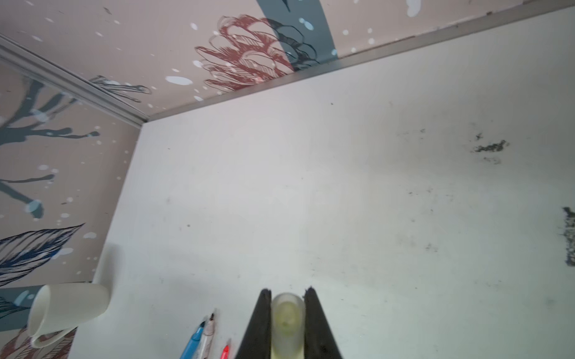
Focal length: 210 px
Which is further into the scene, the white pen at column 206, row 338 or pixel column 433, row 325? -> Of the pair the white pen at column 206, row 338 and pixel column 433, row 325, the one farther out is the white pen at column 206, row 338.
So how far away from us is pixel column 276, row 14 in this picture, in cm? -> The estimated depth of pixel column 276, row 14 from the camera is 32.5 cm.
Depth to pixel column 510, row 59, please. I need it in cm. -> Measured from the camera, pixel column 510, row 59 is 22.9 cm away.
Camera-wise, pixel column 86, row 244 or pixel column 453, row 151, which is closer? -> Of the two, pixel column 86, row 244 and pixel column 453, row 151, the one nearest the camera is pixel column 453, row 151.
